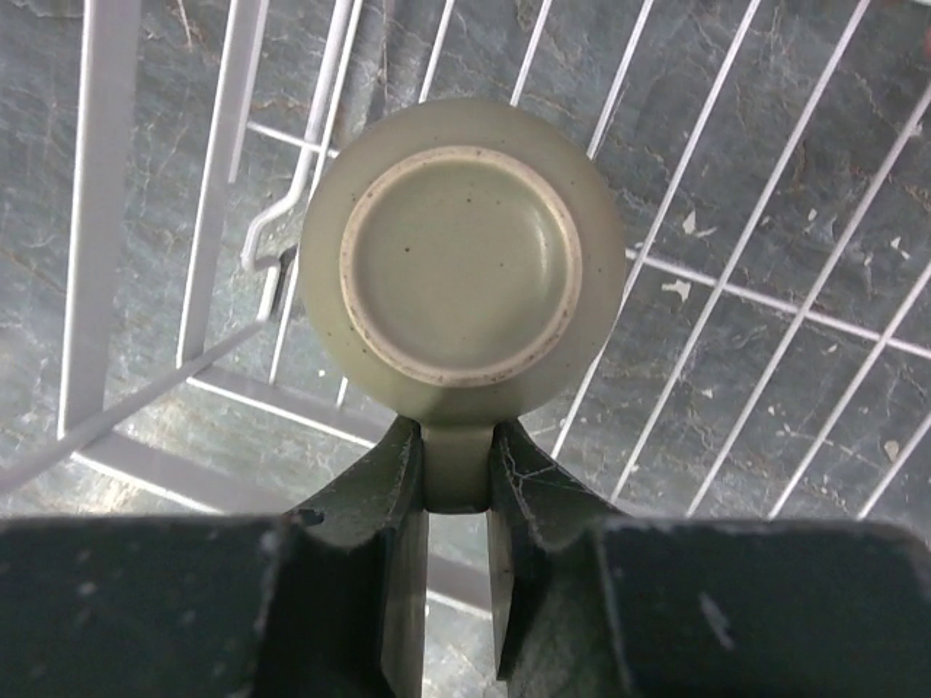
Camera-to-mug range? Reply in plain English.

9.3cm, roughly.

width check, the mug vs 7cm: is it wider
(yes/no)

No.

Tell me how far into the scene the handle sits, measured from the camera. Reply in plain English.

Somewhere near 10.8cm.

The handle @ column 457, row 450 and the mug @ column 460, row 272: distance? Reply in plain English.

Somewhere around 3.5cm.

